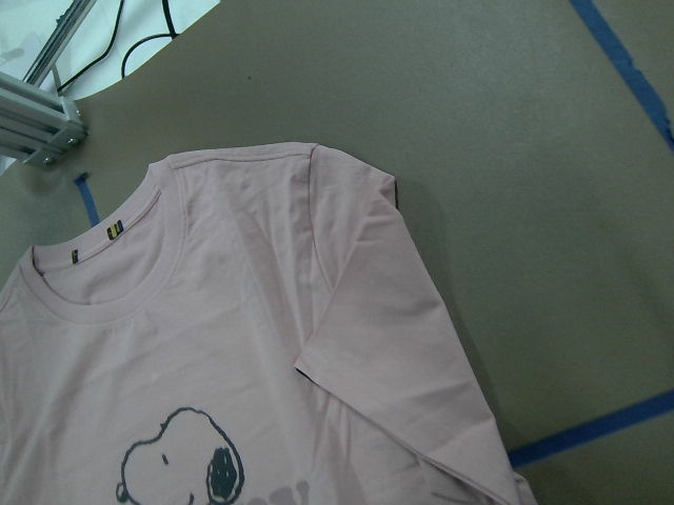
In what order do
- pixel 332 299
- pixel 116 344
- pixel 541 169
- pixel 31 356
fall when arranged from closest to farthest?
1. pixel 541 169
2. pixel 332 299
3. pixel 116 344
4. pixel 31 356

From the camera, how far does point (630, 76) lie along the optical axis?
28.3 cm

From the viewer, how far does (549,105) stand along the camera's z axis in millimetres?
298

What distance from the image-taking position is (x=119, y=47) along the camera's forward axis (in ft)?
1.94

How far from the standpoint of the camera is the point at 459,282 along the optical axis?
30.7cm

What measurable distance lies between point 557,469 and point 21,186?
0.51 metres

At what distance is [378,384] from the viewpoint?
12.43 inches

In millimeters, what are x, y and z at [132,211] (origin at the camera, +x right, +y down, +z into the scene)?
(-176, -33, 415)

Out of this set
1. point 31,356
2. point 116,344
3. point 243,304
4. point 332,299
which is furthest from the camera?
point 31,356

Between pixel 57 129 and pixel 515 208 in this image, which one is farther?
pixel 57 129

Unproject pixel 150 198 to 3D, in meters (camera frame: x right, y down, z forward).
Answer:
(-0.158, -0.044, 0.409)

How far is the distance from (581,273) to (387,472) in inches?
6.73

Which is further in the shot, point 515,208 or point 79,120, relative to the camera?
point 79,120

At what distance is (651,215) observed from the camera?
0.889 feet

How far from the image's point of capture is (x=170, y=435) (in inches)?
14.78

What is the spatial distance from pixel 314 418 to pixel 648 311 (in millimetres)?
213

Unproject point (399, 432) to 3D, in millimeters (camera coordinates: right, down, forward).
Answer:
(39, 115, 307)

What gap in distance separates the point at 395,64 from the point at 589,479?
28.4 centimetres

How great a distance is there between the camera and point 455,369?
299 mm

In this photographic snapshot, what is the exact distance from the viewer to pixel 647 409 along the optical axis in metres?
0.26

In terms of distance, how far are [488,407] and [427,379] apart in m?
0.04

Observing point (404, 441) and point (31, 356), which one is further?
point (31, 356)

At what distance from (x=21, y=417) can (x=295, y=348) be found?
0.28 m
